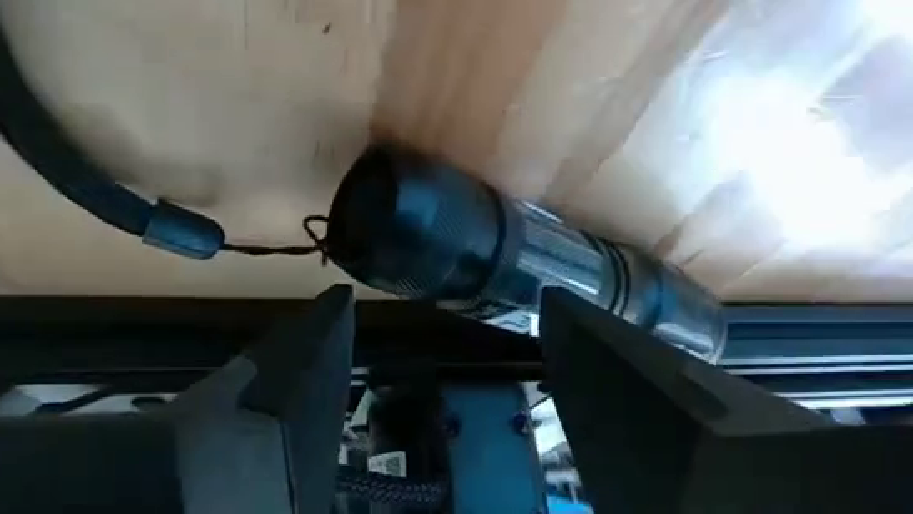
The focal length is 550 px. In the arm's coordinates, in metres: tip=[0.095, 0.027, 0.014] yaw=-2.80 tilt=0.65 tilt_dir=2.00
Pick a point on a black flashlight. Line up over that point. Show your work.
Black flashlight: at (509, 264)
Where the gripper would land: (460, 311)
Error right in the picture ≈ 0.010 m
Error up in the picture ≈ 0.009 m
Picture right, in the arm's axes = (cos(yaw), sin(yaw)) = (cos(-2.80), sin(-2.80)) = (-0.942, -0.335)
Picture up, in the arm's axes = (-sin(yaw), cos(yaw)) = (0.335, -0.942)
Move = error right × picture right + error up × picture up = 0.010 × (-0.942, -0.335) + 0.009 × (0.335, -0.942) = (-0.006, -0.012) m
New position = tip + move = (0.095, 0.027) + (-0.006, -0.012) = (0.089, 0.015) m
Length of the move = √((-0.006)² + (-0.012)²) = 0.013 m
Lined up before the move (within 0.02 m)? 0.013 < 0.02, so yes
